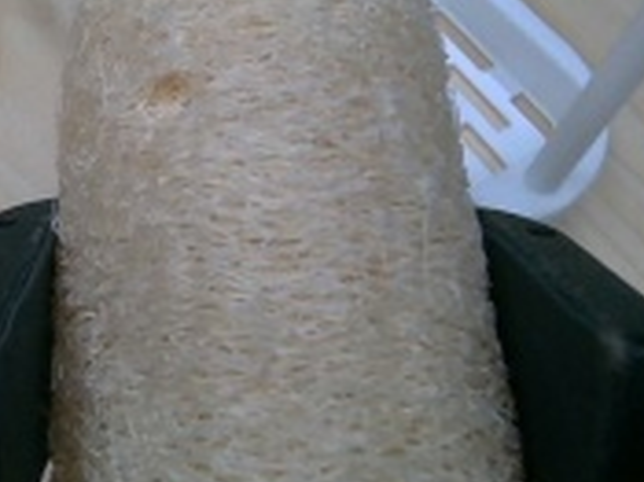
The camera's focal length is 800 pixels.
The white slotted tray at pixel (x=487, y=75) and the surface at (x=450, y=277): which is further from the camera?
Answer:
The white slotted tray at pixel (x=487, y=75).
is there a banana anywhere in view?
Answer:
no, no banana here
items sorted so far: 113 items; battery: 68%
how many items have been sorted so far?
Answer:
113 items have been sorted so far.
Depth of the tan loofah roll at pixel (x=270, y=259) from the viewer? Round it.
Answer:
Roughly 3 inches.
Of the surface at (x=572, y=454) and the surface at (x=531, y=182), which sits deeper in the scene?
Answer:
The surface at (x=531, y=182).
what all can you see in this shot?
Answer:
a tan fibrous roll, two dark gripper jaws, a white slotted plastic piece with a rod, and a light wood-look surface.
the depth at the surface at (x=23, y=182)? Round it.
Answer:
Roughly 7 inches.
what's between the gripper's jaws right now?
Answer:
a tan, fibrous loofah-like roll
